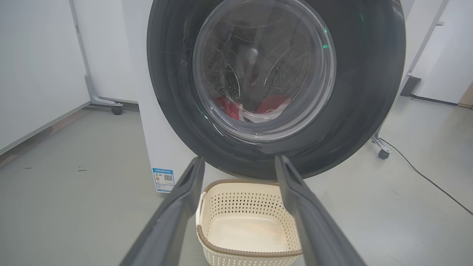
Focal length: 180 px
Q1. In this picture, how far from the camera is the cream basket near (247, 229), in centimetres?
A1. Looks like 53.8 centimetres.

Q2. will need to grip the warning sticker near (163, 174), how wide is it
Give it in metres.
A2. The warning sticker near (163, 174): about 0.062 metres.

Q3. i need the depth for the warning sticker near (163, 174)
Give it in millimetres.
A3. Close to 540 millimetres.

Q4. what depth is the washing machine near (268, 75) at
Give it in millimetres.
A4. 437 millimetres from the camera.

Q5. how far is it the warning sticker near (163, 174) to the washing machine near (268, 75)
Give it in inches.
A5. Just about 16.1 inches.

